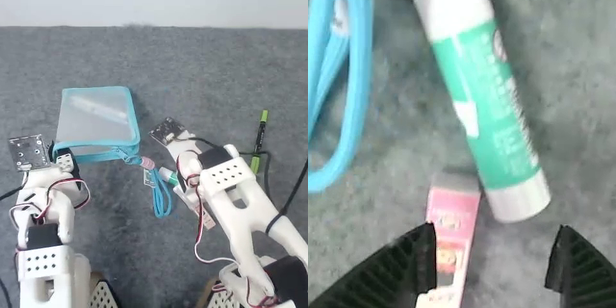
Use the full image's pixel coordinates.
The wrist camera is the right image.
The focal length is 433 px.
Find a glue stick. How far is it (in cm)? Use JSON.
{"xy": [478, 84], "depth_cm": 13.0}
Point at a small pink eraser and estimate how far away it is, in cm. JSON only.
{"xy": [445, 267], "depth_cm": 15.4}
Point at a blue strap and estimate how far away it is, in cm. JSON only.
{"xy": [317, 84], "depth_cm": 12.6}
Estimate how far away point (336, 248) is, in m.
0.167
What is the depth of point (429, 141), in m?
0.153
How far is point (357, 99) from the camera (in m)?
0.125
